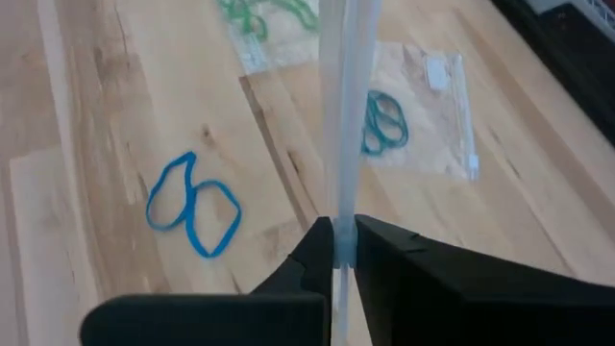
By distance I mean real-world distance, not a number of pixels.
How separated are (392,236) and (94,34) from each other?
0.404 m

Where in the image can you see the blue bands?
[193, 211]

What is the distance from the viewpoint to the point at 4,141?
0.284 meters

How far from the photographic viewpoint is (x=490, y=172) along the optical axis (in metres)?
0.318

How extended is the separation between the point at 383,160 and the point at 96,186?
0.269 meters

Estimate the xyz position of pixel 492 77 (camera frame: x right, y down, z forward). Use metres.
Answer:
(0.218, -0.116, 0.367)

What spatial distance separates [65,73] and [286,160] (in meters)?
0.247

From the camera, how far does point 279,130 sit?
1.031 feet

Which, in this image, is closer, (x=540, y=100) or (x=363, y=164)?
(x=363, y=164)

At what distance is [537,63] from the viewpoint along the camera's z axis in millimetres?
383

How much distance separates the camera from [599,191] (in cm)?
32.2

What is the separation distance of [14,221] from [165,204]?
0.122m

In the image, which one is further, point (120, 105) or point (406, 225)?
point (120, 105)

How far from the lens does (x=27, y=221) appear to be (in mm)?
260

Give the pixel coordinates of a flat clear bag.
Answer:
(428, 115)

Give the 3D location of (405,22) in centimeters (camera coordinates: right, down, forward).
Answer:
(12.1, -19.0, 38.7)

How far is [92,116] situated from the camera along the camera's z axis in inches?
11.87

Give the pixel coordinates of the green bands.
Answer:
[245,20]

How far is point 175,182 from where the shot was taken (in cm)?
28.5

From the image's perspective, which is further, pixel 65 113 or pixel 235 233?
pixel 65 113
